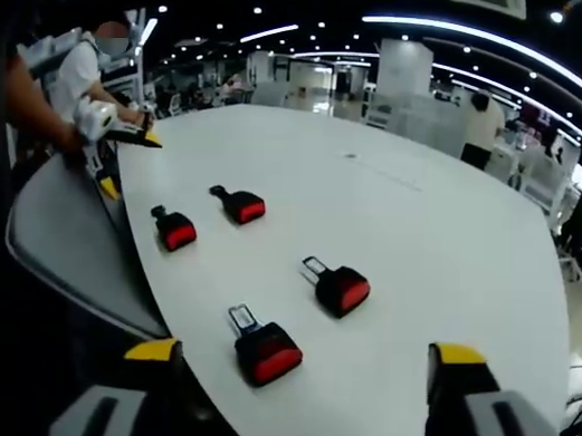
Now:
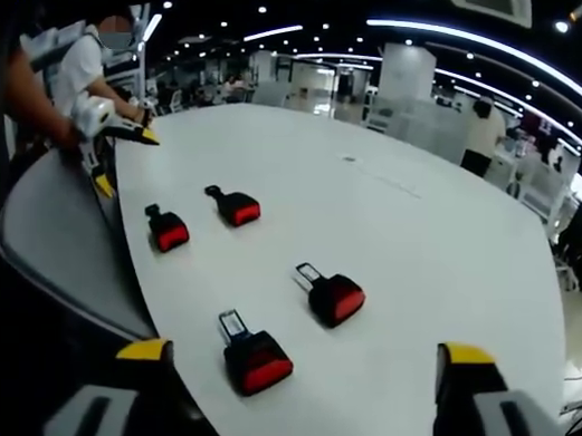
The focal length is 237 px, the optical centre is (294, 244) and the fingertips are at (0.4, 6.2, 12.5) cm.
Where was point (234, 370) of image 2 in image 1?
[245, 362]
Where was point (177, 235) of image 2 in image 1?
[184, 235]
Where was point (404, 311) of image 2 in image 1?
[408, 301]
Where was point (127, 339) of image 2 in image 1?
[139, 336]
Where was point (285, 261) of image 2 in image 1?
[291, 255]
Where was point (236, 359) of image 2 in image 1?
[247, 350]
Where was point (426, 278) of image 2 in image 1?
[428, 269]
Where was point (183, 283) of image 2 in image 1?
[192, 280]
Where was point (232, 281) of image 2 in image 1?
[240, 276]
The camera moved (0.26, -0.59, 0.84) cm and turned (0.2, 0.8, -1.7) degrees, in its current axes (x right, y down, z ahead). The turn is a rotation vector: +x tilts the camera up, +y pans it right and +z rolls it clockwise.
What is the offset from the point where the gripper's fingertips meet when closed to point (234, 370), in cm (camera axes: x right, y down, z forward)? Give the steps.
Same point in image 1: (245, 362)
Lens distortion: too large to triangulate
Depth by eye ≈ 17.7 cm
Right of the camera ≈ -5.1 cm
Down from the camera ≈ 10.8 cm
From the fingertips = (right, down, depth) − fingertips = (-5.1, 10.8, 17.7) − (0.4, 6.2, 12.5) = (-5.5, 4.6, 5.2) cm
Between the fingers? no
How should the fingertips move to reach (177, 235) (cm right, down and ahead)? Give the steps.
Same point in image 1: (184, 235)
Lens distortion: small
Corrected for the turn = (184, 235) rotated by (-0.2, -0.8, 1.7) degrees = (180, 232)
Shift in x = 180 − 177 = 3 px, too small to triangulate
Depth by eye ≈ 30.5 cm
Right of the camera ≈ -16.5 cm
Down from the camera ≈ -1.2 cm
From the fingertips = (right, down, depth) − fingertips = (-16.5, -1.2, 30.5) − (0.4, 6.2, 12.5) = (-16.9, -7.4, 18.0) cm
Between the fingers? no
